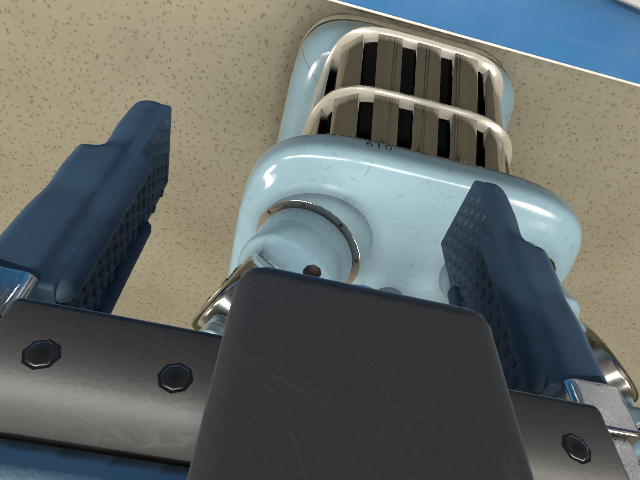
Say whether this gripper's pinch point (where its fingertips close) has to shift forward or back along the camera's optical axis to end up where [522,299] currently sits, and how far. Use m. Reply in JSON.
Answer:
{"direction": "back", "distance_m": 0.043}

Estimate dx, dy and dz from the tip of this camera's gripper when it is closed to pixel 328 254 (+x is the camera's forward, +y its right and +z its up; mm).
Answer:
(452, 11, -38)

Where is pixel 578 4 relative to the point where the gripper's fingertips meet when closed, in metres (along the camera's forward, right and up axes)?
(0.084, 0.129, 0.098)

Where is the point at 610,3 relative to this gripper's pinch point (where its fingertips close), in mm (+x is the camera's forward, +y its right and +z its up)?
(83, 144, 98)

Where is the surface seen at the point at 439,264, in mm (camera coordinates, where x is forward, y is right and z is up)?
(730, 180, -37)

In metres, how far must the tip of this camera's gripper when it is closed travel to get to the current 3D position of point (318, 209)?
0.482

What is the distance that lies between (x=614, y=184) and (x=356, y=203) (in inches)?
35.38

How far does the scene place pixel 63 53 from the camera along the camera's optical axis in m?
1.080

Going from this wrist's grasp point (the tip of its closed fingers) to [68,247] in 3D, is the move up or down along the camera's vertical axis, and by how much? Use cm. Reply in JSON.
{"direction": "down", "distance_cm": 2.1}

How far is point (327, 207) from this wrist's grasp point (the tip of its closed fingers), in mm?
482

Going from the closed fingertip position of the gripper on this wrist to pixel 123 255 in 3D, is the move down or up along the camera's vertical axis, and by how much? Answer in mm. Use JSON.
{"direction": "down", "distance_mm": 23}

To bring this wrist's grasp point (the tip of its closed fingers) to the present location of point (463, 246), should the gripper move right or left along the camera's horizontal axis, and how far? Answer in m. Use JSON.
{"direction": "right", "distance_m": 0.045}

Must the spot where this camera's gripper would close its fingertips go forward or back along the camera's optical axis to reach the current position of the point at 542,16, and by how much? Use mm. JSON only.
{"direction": "forward", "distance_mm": 89}

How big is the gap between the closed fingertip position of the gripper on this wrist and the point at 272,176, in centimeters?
50.4

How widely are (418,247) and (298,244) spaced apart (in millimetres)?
207

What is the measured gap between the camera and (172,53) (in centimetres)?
106.9

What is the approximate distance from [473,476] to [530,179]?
1.308m

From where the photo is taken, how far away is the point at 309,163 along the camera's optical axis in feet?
2.091

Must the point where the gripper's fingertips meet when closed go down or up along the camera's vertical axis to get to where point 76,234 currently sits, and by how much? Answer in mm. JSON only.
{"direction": "down", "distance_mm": 18}

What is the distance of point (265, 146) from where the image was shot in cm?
120.6
